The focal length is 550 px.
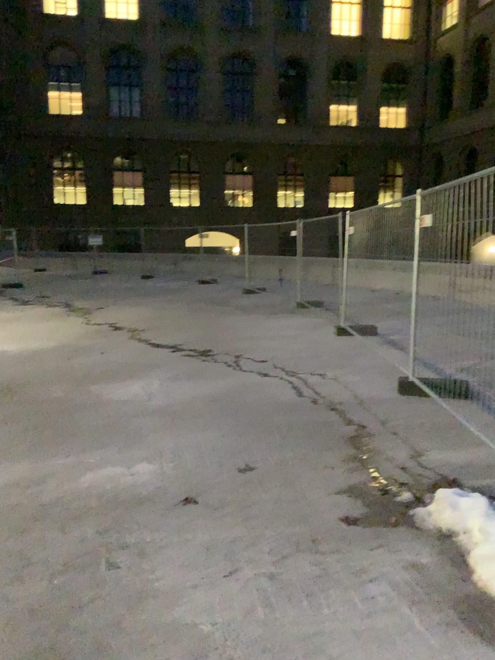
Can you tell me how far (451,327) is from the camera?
429 centimetres

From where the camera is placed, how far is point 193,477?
3.48 metres

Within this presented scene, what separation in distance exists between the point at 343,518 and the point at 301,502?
28cm

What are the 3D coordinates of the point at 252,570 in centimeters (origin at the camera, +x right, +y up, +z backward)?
(3, -112, -247)

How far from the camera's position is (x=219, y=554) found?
2592 mm

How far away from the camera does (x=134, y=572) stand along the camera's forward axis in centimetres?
245

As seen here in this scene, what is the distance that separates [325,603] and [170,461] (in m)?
1.73

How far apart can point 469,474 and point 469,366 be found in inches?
37.7

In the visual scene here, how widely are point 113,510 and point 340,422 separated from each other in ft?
7.04

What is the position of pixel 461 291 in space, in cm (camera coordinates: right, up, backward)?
(166, 24, -422)

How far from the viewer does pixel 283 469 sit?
3.60 metres

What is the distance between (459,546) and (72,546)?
6.12 ft

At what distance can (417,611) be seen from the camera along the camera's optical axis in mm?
2182

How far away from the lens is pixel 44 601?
2246mm

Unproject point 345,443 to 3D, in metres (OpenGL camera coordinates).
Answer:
(0.74, -0.90, -4.07)

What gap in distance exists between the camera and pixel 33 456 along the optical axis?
382 centimetres

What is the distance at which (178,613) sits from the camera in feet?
7.15
